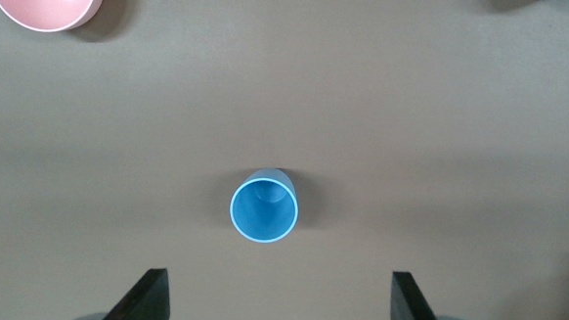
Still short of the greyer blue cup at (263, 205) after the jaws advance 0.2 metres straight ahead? yes
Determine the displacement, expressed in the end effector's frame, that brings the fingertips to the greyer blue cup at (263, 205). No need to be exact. In gripper coordinates, the offset from the fingertips to the greyer blue cup at (263, 205) is 2 inches left, 3 inches down and 14 inches forward.
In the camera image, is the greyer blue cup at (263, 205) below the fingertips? No.
